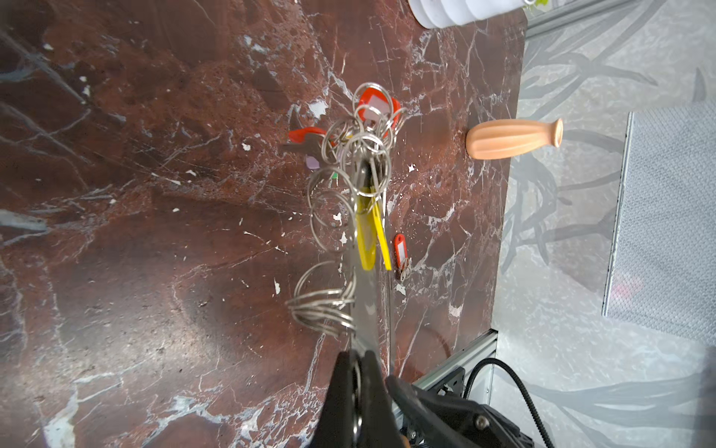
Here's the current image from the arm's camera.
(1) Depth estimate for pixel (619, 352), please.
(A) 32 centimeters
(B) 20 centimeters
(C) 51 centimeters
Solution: C
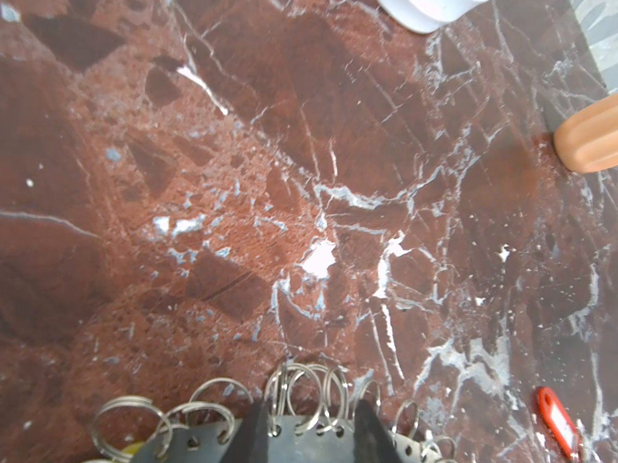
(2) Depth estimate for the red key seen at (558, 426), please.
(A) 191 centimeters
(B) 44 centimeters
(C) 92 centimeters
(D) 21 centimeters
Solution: D
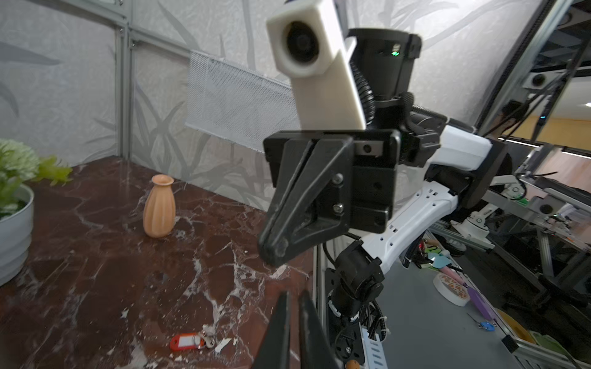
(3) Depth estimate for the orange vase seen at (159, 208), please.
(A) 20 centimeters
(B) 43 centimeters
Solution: B
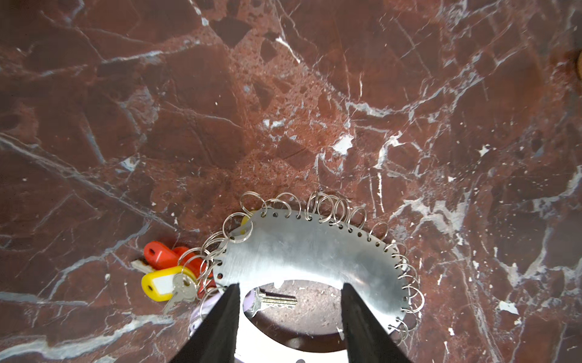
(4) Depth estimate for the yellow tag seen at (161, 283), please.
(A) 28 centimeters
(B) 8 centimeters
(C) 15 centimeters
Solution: C
